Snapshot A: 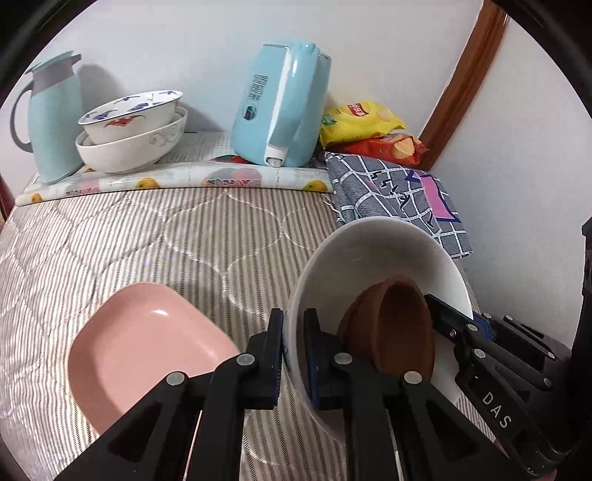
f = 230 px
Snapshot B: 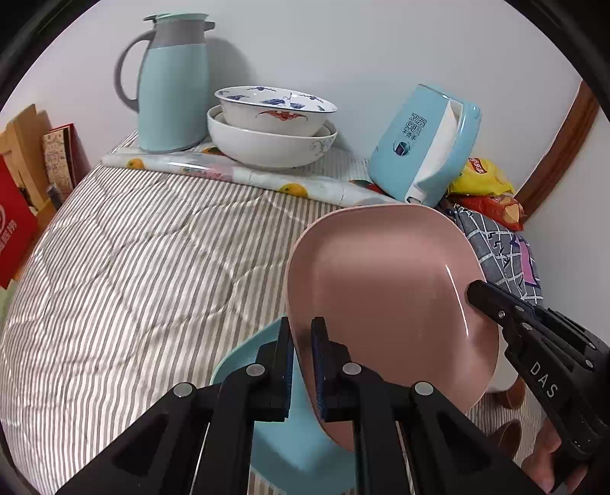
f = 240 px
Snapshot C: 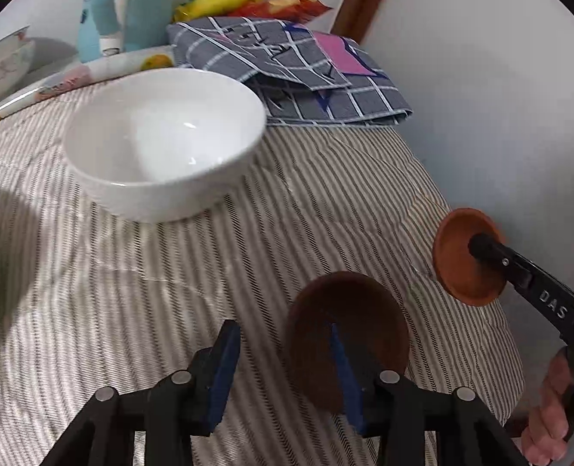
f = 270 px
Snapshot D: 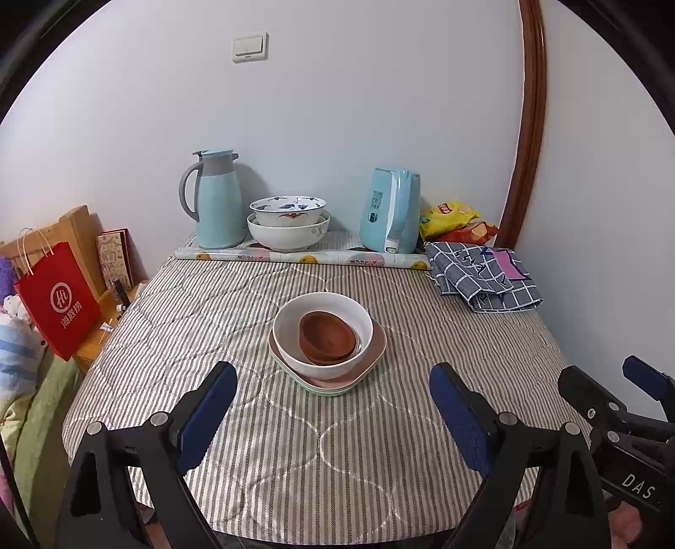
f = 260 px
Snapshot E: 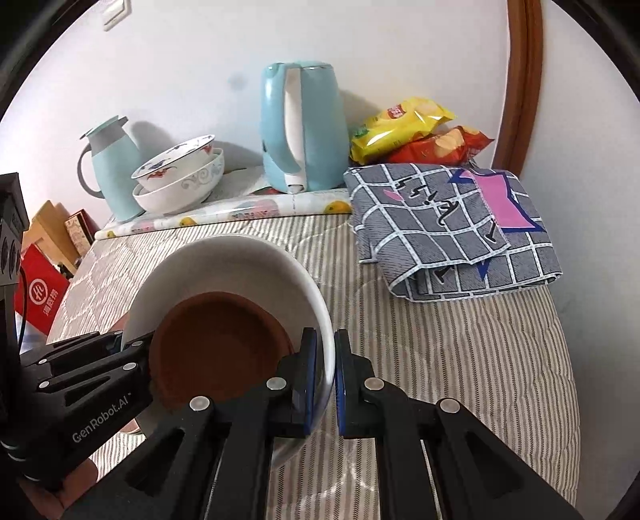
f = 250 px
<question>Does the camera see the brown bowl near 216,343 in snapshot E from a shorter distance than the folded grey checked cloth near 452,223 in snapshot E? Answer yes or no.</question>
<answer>yes</answer>
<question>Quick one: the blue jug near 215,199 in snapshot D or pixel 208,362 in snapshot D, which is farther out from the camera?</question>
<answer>the blue jug near 215,199 in snapshot D</answer>
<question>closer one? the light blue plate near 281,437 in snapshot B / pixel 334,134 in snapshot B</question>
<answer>the light blue plate near 281,437 in snapshot B</answer>
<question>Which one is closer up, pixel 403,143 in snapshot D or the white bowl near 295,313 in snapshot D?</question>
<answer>the white bowl near 295,313 in snapshot D</answer>
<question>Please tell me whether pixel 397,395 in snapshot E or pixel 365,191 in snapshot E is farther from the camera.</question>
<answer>pixel 365,191 in snapshot E</answer>
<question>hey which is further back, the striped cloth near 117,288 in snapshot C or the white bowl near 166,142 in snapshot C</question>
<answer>the white bowl</answer>
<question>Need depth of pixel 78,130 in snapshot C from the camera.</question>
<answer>11.0 centimetres</answer>
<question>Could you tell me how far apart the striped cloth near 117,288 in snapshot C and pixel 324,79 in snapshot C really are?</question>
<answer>28.0 centimetres</answer>
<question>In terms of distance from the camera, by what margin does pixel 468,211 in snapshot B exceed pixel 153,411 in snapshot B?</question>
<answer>25.0 centimetres</answer>
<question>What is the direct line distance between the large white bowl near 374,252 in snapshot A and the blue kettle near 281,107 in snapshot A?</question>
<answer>19.6 centimetres</answer>
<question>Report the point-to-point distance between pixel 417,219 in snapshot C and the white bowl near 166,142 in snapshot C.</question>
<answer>22.4 centimetres</answer>
